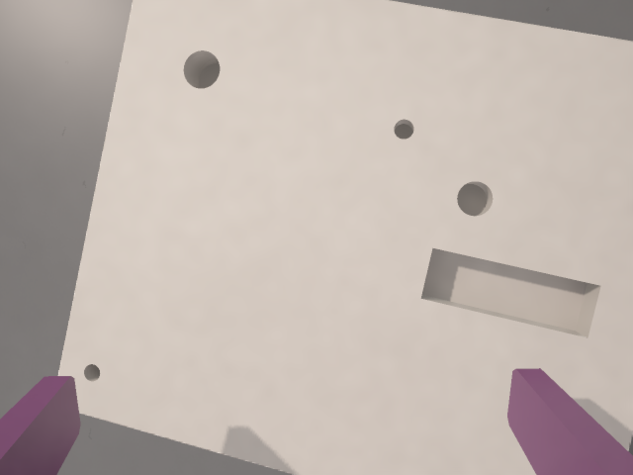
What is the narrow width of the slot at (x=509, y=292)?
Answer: roughly 0.5 inches
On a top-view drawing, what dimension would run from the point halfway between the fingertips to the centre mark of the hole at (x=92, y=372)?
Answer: roughly 2.6 inches
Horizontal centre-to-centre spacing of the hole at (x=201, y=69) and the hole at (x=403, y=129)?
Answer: roughly 2.3 inches
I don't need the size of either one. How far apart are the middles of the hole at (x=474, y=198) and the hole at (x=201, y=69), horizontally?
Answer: roughly 3.2 inches
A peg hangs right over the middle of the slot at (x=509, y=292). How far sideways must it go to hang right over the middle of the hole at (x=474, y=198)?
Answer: roughly 1.0 inches
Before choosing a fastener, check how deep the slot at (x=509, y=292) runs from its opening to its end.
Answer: roughly 0.4 inches
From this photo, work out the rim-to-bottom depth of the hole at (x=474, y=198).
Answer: roughly 0.4 inches
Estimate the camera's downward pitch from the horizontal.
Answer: roughly 82 degrees
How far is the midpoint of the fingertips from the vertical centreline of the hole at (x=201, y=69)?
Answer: roughly 3.5 inches
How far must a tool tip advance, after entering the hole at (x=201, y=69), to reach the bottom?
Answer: roughly 0.5 inches
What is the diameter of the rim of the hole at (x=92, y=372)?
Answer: roughly 0.2 inches
